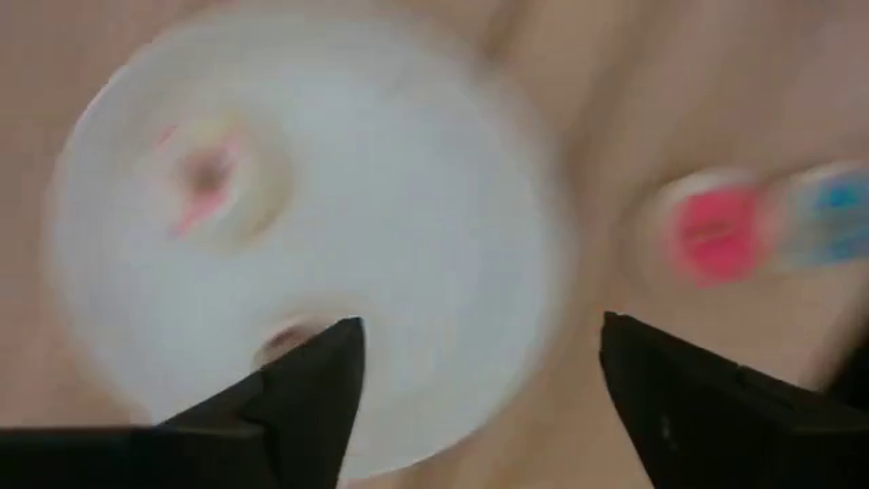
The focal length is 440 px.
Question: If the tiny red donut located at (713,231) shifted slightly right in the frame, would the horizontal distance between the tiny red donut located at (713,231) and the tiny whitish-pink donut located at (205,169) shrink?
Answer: no

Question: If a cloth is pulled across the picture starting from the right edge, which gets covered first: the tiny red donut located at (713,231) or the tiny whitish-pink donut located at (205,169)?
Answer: the tiny red donut

